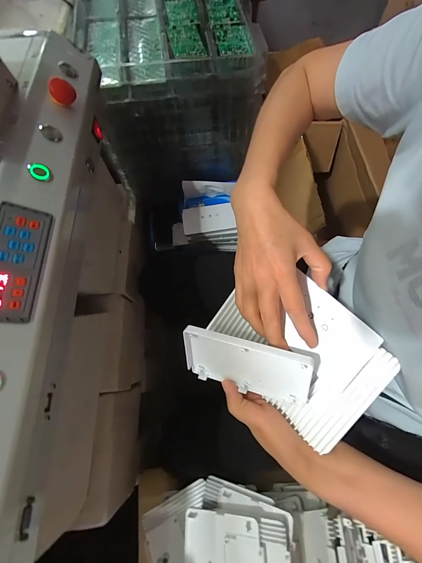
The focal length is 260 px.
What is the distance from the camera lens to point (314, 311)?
27.8cm

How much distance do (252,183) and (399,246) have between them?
151mm

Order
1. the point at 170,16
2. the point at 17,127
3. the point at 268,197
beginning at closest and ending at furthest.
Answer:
the point at 268,197, the point at 17,127, the point at 170,16

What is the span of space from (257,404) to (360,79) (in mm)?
370

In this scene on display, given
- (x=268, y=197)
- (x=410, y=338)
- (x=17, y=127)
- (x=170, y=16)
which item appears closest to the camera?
(x=410, y=338)

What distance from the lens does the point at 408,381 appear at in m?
0.22

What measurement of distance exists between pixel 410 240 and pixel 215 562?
55.0cm

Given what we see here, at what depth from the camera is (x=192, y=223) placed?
62.4 centimetres

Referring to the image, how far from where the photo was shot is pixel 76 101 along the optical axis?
32.7 cm

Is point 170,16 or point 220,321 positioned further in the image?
point 170,16

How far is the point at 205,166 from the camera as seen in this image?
66.1 cm

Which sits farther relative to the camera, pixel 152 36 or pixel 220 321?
pixel 152 36

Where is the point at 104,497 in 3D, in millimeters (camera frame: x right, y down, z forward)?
(-174, 359, 474)

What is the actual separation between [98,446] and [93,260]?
0.35 meters

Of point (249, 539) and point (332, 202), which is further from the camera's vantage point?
point (332, 202)

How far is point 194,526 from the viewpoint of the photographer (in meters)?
0.46

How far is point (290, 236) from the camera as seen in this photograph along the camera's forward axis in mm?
254

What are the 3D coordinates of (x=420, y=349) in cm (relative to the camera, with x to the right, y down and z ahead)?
(16.9, 5.3, 20.0)

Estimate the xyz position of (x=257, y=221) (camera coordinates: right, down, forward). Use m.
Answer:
(0.050, -0.065, 0.259)

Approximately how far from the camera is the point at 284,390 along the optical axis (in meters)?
0.28

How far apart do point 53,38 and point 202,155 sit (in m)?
0.34

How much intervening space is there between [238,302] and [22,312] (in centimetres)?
20.5

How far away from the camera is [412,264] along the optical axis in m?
0.20
